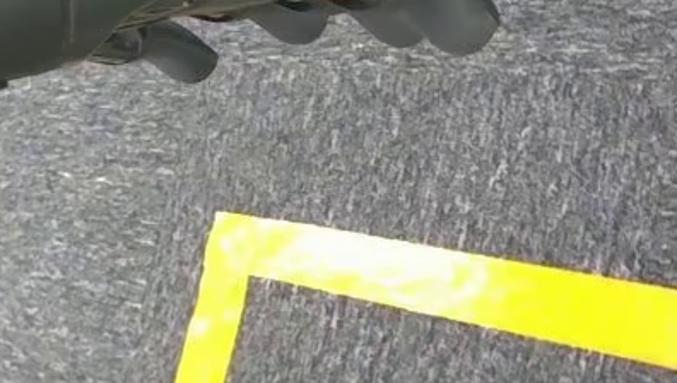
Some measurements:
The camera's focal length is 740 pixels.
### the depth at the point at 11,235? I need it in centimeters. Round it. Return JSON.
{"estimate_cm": 89}

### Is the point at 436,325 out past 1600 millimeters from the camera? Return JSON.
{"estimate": false}

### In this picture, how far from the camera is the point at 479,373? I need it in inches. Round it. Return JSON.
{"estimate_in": 24}

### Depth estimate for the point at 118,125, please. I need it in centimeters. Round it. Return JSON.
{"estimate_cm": 85}

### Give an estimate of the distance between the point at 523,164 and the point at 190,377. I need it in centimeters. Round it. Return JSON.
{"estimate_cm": 38}

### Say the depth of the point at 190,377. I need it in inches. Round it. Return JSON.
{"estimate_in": 28}

